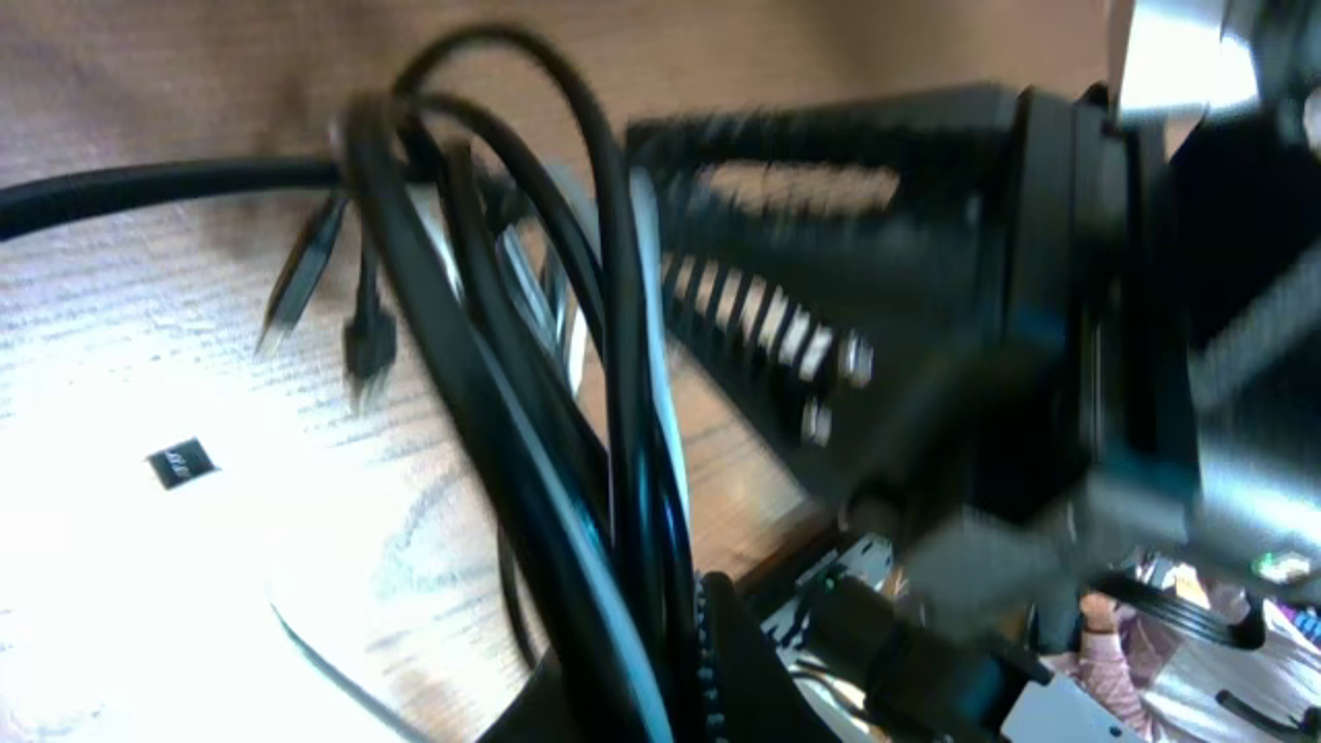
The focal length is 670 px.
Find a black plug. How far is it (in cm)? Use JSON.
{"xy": [310, 256], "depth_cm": 20.7}
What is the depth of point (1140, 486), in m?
0.08
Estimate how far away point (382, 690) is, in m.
0.28
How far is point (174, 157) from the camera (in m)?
0.18
